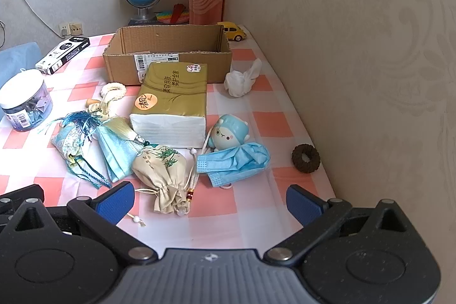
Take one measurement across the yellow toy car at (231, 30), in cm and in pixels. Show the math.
Actual size ≈ 6.8 cm
Opposite edges: (222, 21), (241, 40)
Apparent size = √((241 - 222)² + (40 - 21)²) = 27 px
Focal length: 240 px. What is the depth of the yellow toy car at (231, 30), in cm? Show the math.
Depth = focal length · actual size / apparent size = 240 · 6.8 / 27 = 60.4 cm
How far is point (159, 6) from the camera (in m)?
1.26
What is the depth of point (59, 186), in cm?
26.2
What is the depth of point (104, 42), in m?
0.56
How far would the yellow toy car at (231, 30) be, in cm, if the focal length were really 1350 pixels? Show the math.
Depth = focal length · actual size / apparent size = 1350 · 6.8 / 27 = 340.0 cm
